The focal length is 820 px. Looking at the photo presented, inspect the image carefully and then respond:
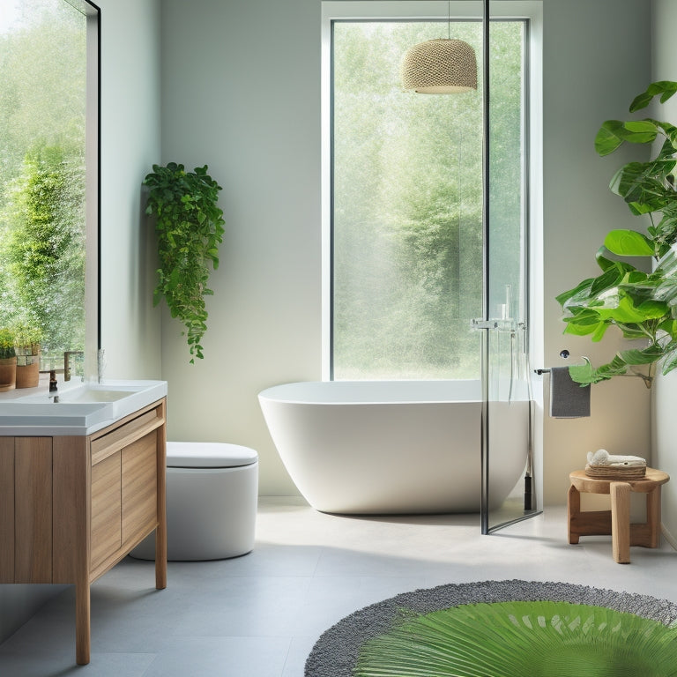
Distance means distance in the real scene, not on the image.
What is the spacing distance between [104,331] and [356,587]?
1662 mm

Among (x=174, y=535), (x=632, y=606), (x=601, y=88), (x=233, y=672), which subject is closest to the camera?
(x=233, y=672)

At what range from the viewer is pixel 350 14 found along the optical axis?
4836mm

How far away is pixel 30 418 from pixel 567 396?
277 cm

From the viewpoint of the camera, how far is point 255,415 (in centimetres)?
481

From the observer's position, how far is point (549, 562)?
3654mm

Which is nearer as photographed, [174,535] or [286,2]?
[174,535]

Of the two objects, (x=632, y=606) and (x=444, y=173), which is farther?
(x=444, y=173)

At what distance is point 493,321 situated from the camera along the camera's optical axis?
4.12 metres

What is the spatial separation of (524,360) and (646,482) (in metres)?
0.88

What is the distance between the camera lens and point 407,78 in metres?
4.41

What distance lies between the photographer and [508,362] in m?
4.22

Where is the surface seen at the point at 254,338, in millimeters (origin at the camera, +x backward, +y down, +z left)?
(-4797, -3, 493)

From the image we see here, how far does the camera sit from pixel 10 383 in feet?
9.28

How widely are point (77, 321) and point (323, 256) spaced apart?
73.4 inches

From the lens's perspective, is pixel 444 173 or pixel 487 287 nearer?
pixel 487 287

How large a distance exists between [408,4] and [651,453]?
293cm

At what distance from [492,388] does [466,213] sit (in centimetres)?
149

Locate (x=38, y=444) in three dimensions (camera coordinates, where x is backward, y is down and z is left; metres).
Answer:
(-2.43, 0.31, 0.89)

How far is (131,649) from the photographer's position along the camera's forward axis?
2729 millimetres

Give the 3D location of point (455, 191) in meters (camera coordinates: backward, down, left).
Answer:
(-5.18, -0.93, -0.74)

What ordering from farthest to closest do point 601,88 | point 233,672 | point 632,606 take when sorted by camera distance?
point 601,88 > point 632,606 > point 233,672

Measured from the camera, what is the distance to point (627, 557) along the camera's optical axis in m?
3.67
